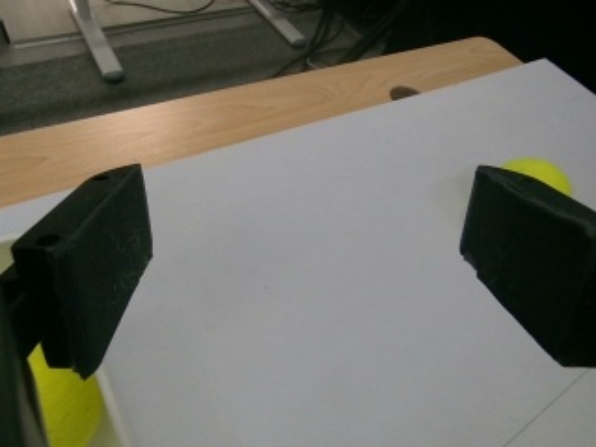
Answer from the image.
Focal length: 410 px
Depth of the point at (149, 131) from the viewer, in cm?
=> 38.9 cm or so.
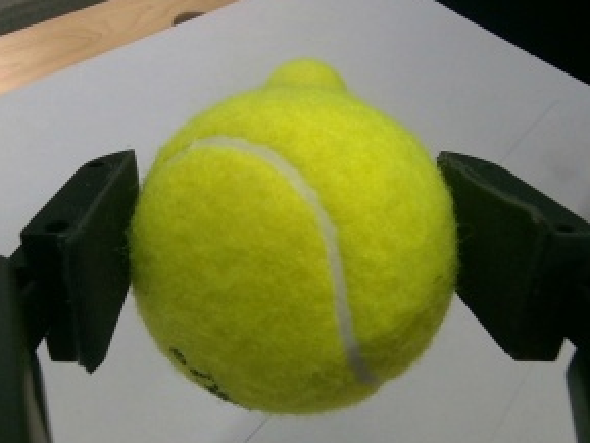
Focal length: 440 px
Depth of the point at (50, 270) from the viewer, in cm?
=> 7.2 cm or so.
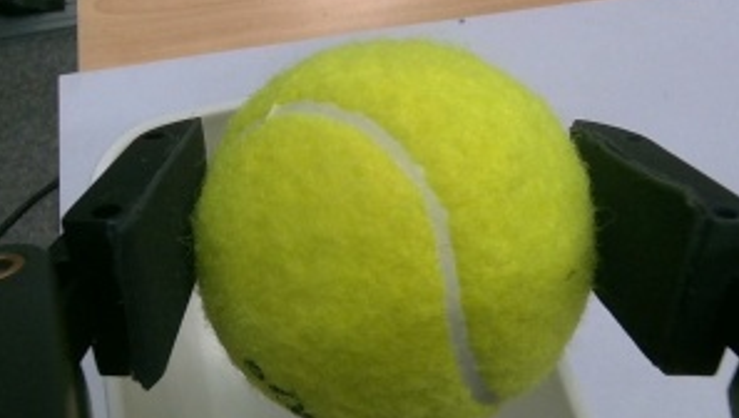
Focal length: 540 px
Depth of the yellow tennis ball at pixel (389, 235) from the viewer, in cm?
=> 7.6 cm or so.
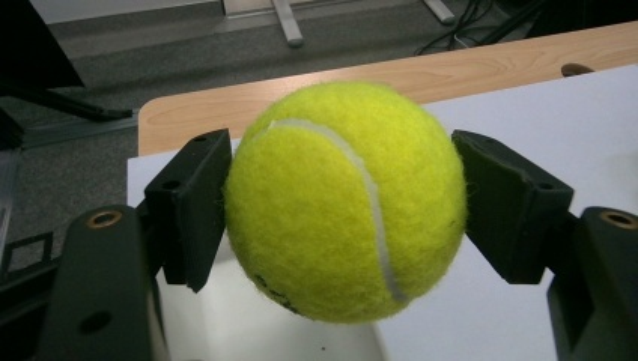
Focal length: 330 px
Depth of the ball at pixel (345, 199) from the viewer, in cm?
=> 7.5 cm or so.
